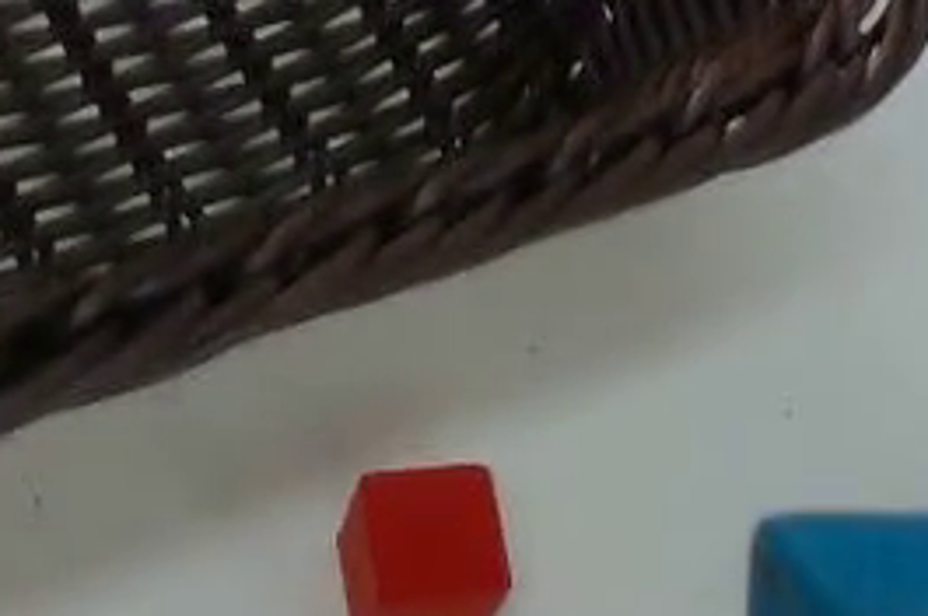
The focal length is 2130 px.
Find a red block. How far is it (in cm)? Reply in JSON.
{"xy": [421, 533], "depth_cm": 42.7}
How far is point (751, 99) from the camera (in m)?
0.39
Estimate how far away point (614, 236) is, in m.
0.50
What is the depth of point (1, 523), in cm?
44.0
